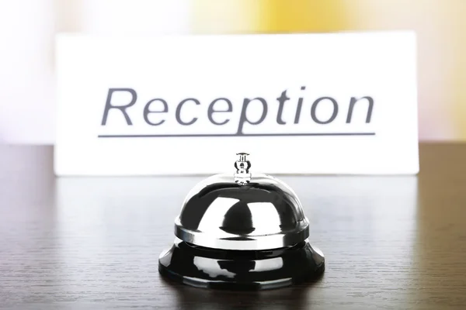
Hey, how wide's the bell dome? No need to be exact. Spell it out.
six centimetres
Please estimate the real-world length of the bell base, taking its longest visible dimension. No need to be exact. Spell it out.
eight centimetres
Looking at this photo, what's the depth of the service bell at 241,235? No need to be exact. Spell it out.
fifty-two centimetres
